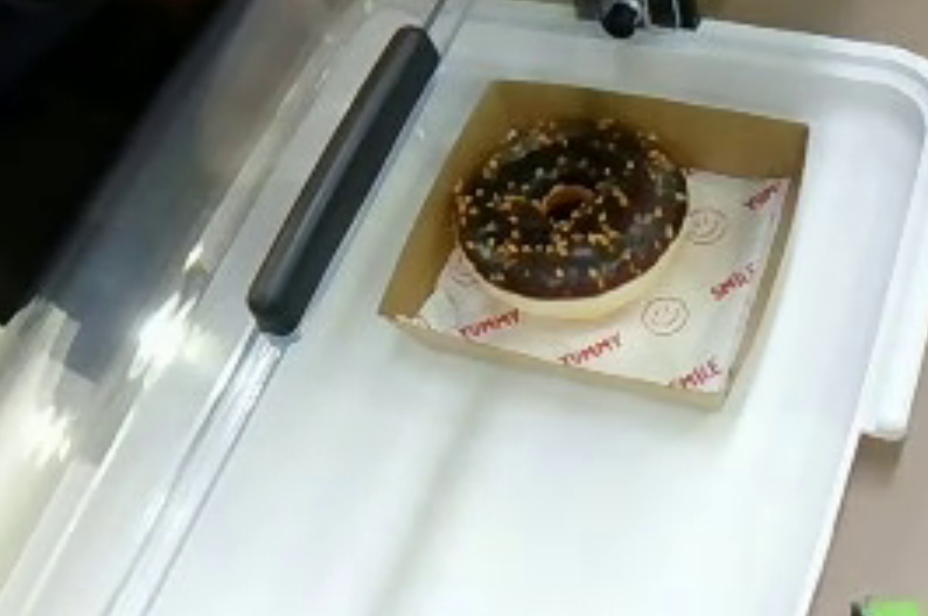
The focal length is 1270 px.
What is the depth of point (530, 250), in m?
0.48
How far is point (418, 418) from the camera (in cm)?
49.1
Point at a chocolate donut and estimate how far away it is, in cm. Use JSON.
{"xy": [576, 208], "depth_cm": 49.7}
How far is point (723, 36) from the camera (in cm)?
54.1
